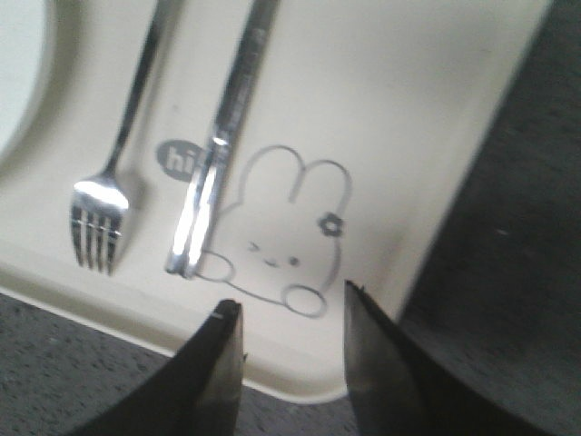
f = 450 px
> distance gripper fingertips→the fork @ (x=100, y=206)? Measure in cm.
Around 11.9 centimeters, I'd say.
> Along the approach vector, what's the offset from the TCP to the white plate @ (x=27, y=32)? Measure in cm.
11.4 centimeters forward.
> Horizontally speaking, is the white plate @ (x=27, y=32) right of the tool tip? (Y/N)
N
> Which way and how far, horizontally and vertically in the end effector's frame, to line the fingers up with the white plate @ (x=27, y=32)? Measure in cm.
You'd move 11.8 centimeters left and 7.3 centimeters up.
